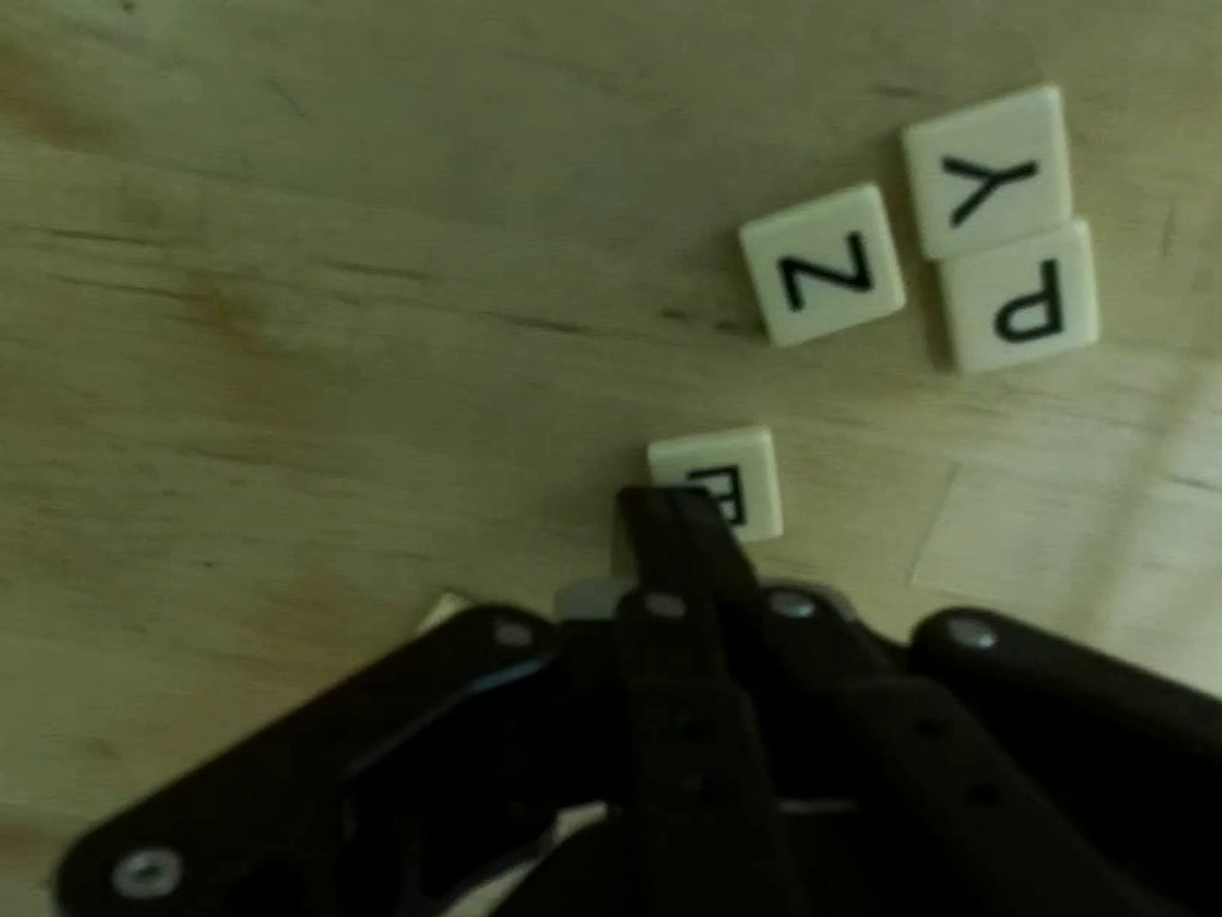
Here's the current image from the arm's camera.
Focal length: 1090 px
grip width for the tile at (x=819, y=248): 2 cm
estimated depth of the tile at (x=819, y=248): 15 cm
